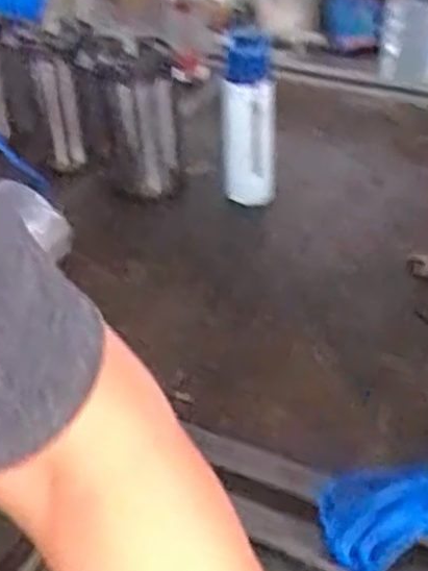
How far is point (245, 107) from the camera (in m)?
1.117
